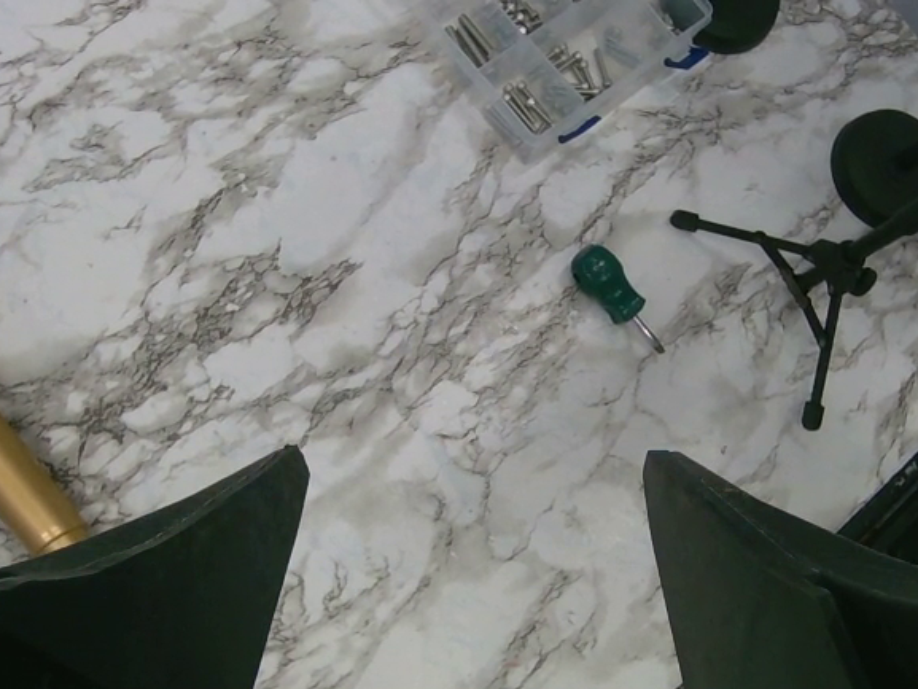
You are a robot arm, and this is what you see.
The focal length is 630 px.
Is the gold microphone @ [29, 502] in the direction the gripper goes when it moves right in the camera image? no
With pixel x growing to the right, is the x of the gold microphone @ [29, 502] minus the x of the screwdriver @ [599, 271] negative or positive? negative
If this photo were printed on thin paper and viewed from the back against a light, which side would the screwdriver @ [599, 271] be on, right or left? left
